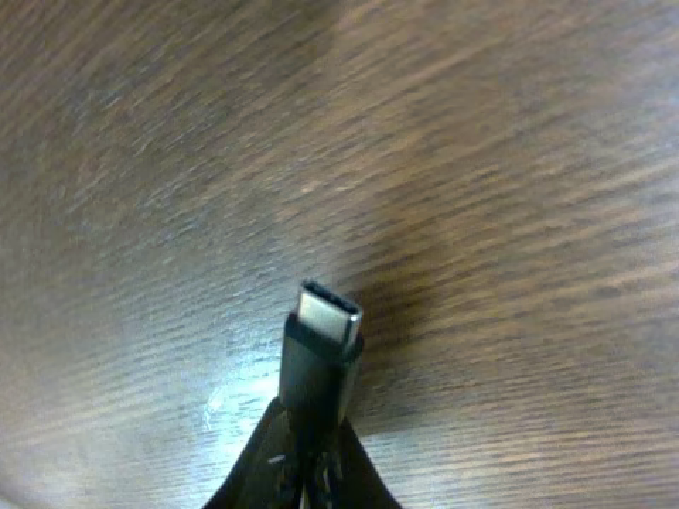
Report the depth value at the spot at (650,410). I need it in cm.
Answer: 7.6 cm
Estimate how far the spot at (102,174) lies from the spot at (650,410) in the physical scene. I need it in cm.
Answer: 10.7 cm
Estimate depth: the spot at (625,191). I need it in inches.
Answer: 2.5 in
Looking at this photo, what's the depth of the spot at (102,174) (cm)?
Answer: 8.9 cm
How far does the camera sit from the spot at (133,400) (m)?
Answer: 0.115 m
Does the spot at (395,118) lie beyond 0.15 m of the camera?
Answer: no
